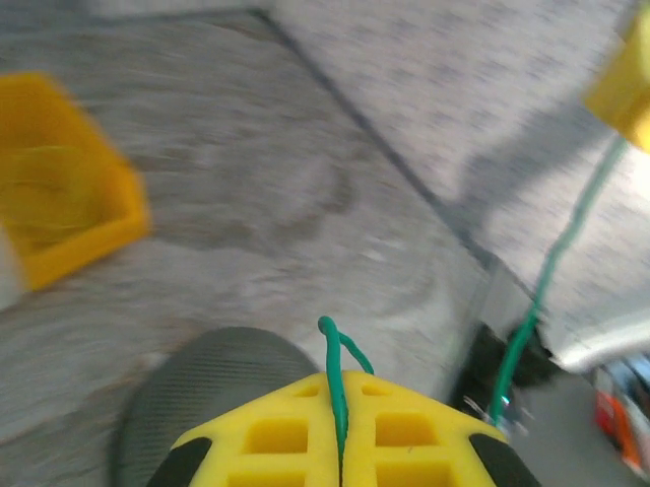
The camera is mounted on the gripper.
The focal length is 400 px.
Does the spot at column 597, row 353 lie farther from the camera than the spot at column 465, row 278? No.
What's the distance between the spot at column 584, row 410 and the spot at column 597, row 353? 37.9 centimetres.
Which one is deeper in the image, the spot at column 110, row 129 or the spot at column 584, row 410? The spot at column 584, row 410.
